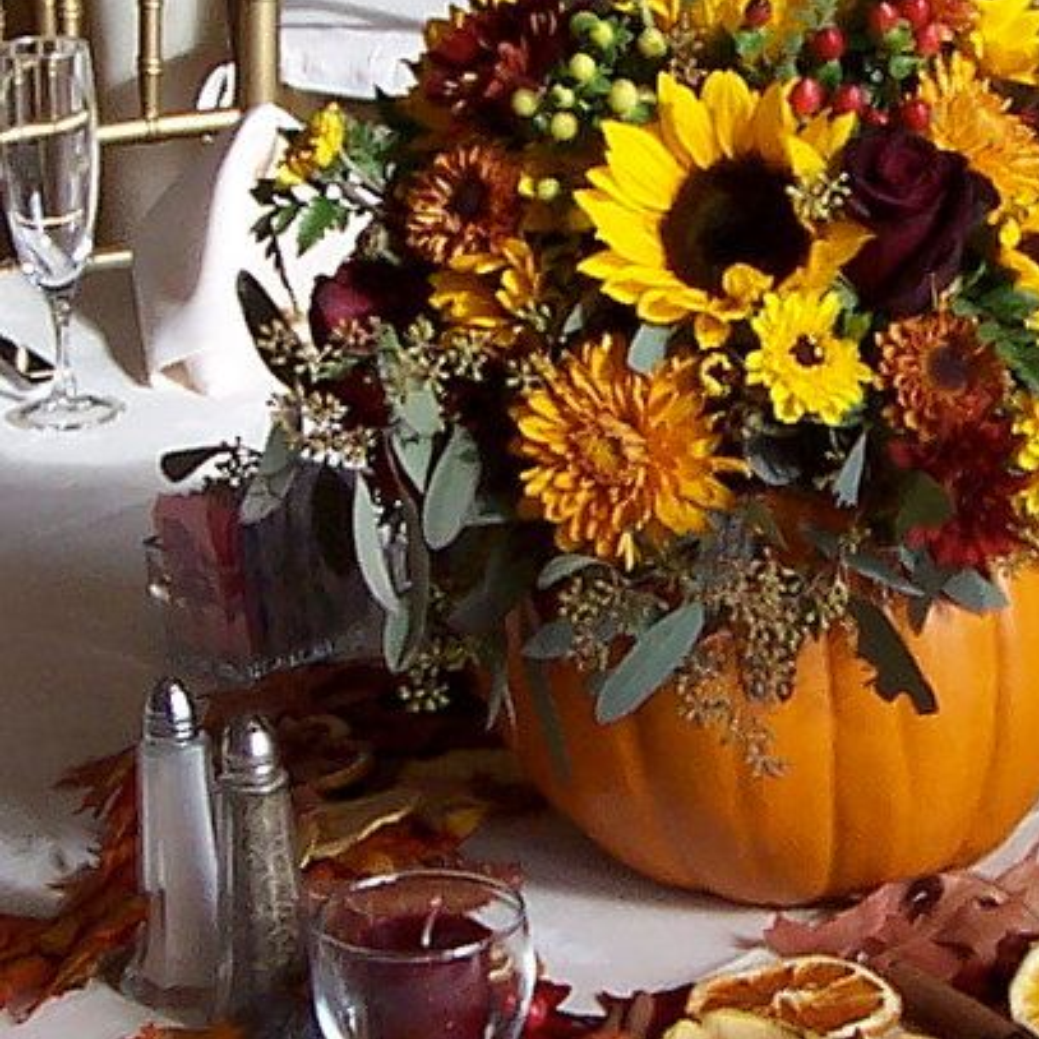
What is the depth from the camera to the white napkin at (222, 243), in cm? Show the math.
Opposite edges: (297, 122), (149, 382)
Physical size across the view ≈ 13.6 cm
Size in the image = √((297 - 149)² + (382 - 122)²) = 299 px
Focal length ≈ 5980 px
Distance from the camera = focal length · physical size / size in the image = 5980 · 13.6 / 299 = 272.0 cm
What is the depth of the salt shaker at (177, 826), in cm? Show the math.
Opposite edges: (185, 686), (165, 1012)
Physical size across the view ≈ 11.2 cm
Size in the image = √((185 - 165)² + (1012 - 686)²) = 327 px
Distance from the camera = focal length · physical size / size in the image = 5980 · 11.2 / 327 = 204.8 cm
